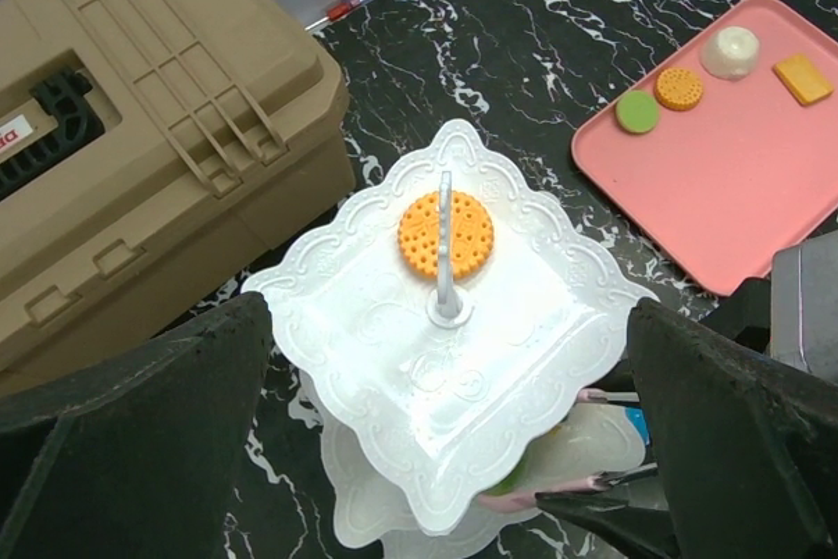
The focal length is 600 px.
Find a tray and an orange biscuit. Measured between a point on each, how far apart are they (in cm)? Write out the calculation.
Tray: at (751, 163), depth: about 59.1 cm
Orange biscuit: at (677, 82), depth: about 61.7 cm
Difference in the image plane: about 10.7 cm
Depth difference = 61.7 - 59.1 = 2.6 cm
Total distance = sqrt(difference in the image plane^2 + depth difference^2) = sqrt(10.7^2 + 2.6^2) = 11.0 cm
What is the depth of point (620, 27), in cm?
66.3
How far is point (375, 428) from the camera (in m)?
0.27
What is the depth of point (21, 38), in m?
0.41
